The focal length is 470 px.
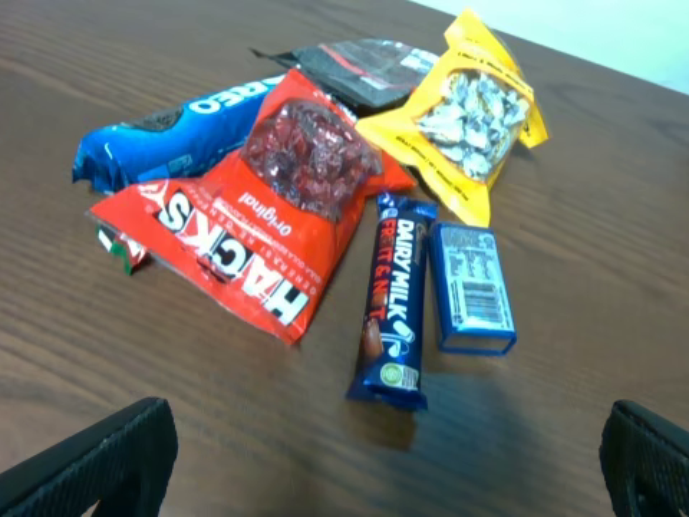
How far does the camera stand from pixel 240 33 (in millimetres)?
434

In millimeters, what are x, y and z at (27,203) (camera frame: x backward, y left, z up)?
(-275, 176, 31)

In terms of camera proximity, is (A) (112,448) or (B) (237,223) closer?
(A) (112,448)

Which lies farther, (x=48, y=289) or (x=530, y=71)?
(x=530, y=71)

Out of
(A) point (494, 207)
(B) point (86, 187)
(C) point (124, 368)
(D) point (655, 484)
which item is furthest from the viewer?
(A) point (494, 207)

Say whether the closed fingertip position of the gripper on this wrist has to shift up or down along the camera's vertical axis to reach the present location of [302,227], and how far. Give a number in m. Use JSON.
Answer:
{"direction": "up", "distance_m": 0.050}

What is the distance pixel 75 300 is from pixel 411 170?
0.216 m

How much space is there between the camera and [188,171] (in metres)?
0.288

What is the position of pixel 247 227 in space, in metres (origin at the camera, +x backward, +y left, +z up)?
(-0.242, 0.048, 0.016)

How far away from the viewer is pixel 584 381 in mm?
249

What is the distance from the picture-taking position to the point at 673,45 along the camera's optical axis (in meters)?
0.507

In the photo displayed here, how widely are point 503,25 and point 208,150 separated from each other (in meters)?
0.446

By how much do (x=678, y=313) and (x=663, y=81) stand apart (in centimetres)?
39.1

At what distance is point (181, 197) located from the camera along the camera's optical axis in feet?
0.788

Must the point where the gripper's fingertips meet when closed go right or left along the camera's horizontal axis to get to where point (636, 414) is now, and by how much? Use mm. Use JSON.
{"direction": "right", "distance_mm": 46}

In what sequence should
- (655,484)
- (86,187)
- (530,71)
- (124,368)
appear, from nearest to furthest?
(655,484), (124,368), (86,187), (530,71)

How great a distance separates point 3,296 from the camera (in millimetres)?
237

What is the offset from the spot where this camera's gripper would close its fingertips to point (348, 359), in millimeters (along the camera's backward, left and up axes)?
(-145, 5, -18)

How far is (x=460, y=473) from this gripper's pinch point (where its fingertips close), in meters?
0.140

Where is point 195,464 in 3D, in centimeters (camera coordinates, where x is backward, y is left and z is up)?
(-20.0, 6.2, -8.6)

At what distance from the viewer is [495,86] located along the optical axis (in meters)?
0.311

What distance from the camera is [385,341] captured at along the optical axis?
0.757ft

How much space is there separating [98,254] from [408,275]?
0.547 feet

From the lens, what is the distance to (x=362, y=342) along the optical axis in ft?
0.774

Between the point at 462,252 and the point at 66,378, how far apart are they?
0.206m

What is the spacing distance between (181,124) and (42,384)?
0.153 meters

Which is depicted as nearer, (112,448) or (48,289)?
(112,448)
